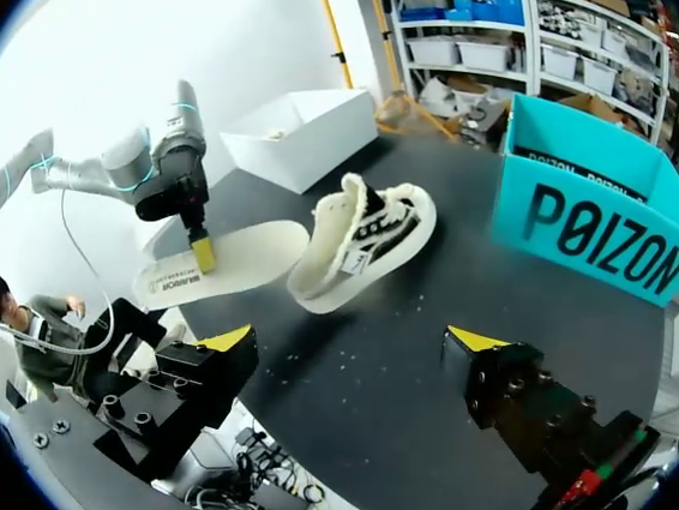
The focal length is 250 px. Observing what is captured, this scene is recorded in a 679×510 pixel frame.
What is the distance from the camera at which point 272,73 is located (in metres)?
1.393

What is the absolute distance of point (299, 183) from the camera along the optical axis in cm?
54.0

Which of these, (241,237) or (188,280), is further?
(241,237)

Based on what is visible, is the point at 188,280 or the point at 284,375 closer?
the point at 188,280

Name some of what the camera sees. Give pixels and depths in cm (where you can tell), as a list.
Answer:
- insole (236, 256): 29.5 cm
- shoebox (596, 228)
- sneaker (366, 240): 32.0 cm

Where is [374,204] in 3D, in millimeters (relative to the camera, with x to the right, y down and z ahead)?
(45, -64, 316)

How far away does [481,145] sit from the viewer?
1.432 m

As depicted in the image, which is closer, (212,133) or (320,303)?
(320,303)

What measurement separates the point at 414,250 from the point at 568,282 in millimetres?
252

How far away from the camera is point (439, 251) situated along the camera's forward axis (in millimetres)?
363

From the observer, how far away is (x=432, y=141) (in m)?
0.563

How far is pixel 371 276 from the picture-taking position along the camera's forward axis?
1.140ft

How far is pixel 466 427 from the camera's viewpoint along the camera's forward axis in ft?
0.676

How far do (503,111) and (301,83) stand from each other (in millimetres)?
1504

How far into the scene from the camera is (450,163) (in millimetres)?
489

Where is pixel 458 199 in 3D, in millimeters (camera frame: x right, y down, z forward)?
(216, -99, 417)

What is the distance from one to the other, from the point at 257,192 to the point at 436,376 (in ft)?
1.890

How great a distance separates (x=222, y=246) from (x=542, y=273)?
44.5 centimetres
